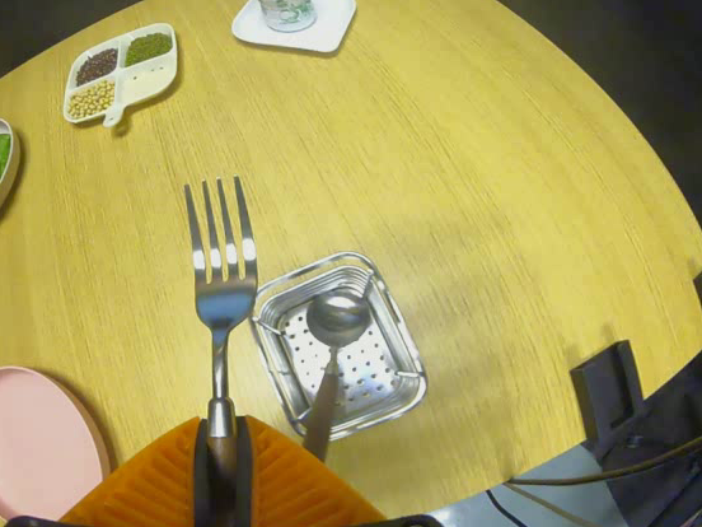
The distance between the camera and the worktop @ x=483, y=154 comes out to 35 centimeters.
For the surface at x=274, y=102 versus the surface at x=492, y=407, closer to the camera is the surface at x=492, y=407.
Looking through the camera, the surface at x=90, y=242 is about 34 centimeters away.
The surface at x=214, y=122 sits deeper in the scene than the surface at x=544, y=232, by 7 centimeters.
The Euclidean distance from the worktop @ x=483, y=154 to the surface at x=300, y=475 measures 33 centimeters.
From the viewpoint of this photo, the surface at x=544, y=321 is 29 centimeters away.
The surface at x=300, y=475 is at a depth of 10 centimeters.
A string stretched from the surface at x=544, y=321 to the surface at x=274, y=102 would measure 33 centimeters.
